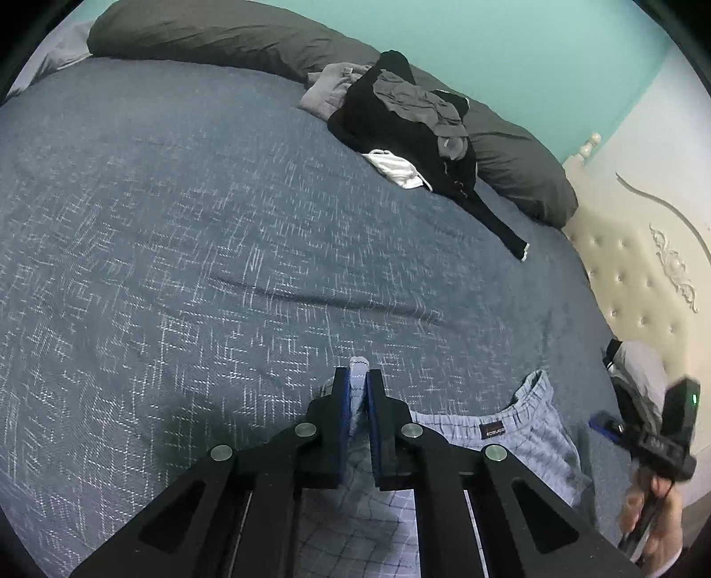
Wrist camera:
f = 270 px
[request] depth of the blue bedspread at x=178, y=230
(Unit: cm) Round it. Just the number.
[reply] 16
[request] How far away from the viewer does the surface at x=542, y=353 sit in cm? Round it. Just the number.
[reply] 34
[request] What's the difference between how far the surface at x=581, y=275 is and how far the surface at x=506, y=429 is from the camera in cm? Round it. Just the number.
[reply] 60
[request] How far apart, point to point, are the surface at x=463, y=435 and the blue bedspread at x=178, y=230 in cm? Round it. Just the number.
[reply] 25
